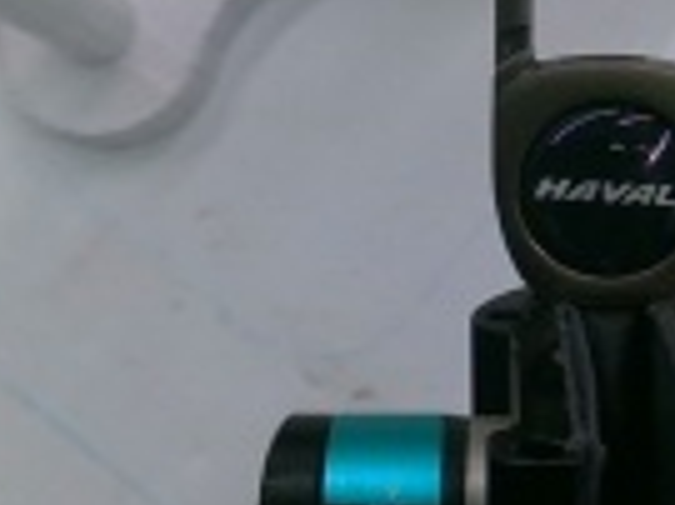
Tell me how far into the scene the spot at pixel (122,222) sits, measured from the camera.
31.2 centimeters.

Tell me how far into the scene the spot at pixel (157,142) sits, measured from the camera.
31.1 centimeters.

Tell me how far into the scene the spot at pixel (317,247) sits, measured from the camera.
30.3 centimeters.

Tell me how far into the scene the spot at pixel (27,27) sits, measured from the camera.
27.0 centimeters.

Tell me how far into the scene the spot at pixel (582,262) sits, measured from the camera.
10.4 centimeters.

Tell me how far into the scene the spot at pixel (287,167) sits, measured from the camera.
30.5 centimeters.

